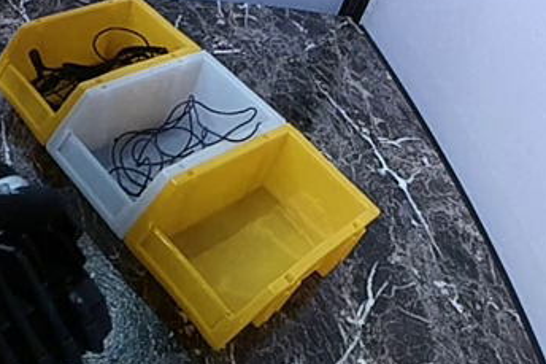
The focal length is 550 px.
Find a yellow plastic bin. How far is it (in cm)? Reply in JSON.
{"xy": [262, 216], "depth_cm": 51.8}
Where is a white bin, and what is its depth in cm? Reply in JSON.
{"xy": [135, 102], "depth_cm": 49.5}
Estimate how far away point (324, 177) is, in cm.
47.1
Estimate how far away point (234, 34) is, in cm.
69.2
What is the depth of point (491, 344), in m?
0.505
